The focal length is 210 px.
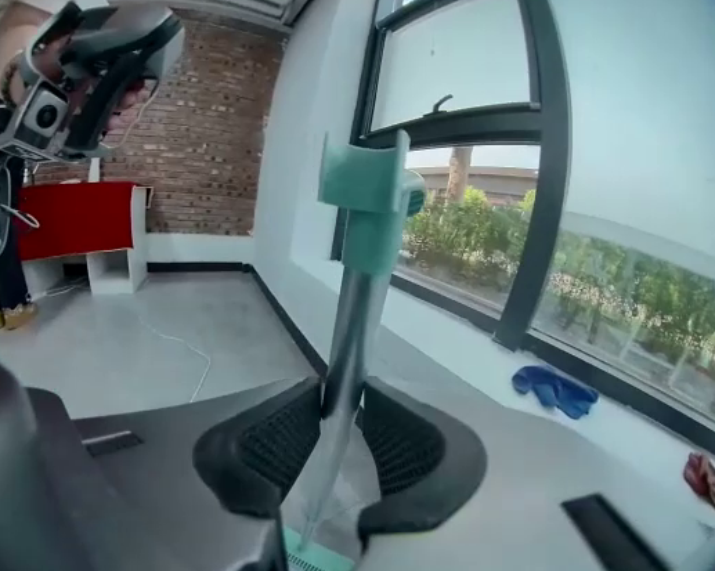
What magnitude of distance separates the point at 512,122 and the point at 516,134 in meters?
0.04

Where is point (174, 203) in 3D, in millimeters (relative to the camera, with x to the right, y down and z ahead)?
(-1578, -696, 1359)

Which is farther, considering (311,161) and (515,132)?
(311,161)

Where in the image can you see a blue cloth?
[555, 391]

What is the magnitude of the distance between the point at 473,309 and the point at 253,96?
7.863ft

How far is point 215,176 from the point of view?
149.3cm

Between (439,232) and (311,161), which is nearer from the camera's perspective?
(439,232)

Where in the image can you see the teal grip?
(369, 188)

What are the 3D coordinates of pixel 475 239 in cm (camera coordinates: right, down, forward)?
(41.9, -15.8, 68.6)

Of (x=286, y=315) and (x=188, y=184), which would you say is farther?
(x=188, y=184)

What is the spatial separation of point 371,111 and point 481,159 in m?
0.69

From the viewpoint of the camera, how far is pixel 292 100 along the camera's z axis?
3.476 ft

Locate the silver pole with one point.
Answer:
(350, 326)

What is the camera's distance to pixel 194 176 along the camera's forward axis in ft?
4.53

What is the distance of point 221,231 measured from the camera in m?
1.71

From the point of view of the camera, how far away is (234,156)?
153.0cm

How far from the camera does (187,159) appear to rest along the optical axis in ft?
4.23

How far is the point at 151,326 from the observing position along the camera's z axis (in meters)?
0.78

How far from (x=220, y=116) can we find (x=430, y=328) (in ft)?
7.43

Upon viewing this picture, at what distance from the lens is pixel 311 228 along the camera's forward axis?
1063 millimetres
